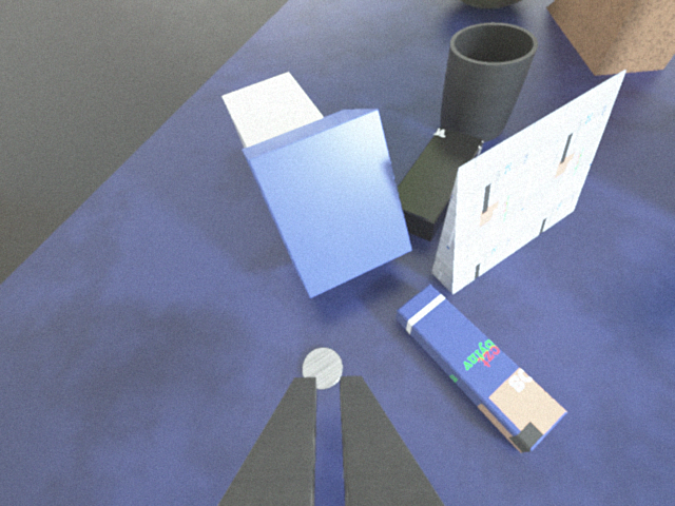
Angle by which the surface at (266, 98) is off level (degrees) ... 0 deg
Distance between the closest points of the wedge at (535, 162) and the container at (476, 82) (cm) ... 6 centimeters
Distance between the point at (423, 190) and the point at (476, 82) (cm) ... 8 centimeters
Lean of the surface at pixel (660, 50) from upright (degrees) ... 0 deg
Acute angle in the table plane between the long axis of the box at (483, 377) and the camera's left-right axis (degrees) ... 53 deg
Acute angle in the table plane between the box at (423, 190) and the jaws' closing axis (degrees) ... 55 deg
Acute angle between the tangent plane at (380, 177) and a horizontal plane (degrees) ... 60 deg
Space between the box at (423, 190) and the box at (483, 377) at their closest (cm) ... 3 centimeters
